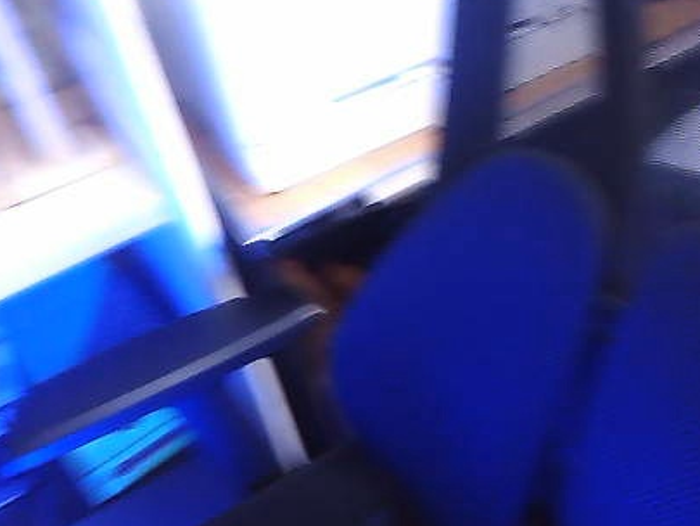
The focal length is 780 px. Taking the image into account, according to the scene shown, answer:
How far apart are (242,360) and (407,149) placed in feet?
0.826

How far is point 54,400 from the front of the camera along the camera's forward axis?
636 millimetres

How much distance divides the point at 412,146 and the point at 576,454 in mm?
369

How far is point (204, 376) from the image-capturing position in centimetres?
64.9

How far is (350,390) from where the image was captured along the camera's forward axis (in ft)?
2.136

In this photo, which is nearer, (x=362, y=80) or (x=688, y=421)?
(x=688, y=421)

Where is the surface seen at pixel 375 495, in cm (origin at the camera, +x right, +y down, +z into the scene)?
(2.4, 20.9, 71.0)

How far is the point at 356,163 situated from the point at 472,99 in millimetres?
177

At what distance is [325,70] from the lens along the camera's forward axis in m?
0.683

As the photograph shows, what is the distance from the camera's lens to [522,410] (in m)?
0.495

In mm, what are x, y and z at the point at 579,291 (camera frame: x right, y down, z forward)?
(128, 16, 433)

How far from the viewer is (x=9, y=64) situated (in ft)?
2.151

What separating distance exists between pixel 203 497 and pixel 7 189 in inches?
15.63

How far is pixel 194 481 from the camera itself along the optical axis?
0.873 metres

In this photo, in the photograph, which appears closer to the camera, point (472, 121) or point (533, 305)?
point (533, 305)

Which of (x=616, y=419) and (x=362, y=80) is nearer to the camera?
(x=616, y=419)

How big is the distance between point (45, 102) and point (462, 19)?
0.361 meters

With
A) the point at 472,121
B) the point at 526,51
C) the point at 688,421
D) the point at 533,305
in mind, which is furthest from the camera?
the point at 526,51

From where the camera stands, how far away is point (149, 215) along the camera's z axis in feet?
2.236

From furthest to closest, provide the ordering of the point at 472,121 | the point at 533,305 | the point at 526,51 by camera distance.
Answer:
the point at 526,51 > the point at 472,121 > the point at 533,305

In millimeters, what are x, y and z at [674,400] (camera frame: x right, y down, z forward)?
(154, 65, 368)

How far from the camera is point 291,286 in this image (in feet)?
2.354

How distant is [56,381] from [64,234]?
121 mm
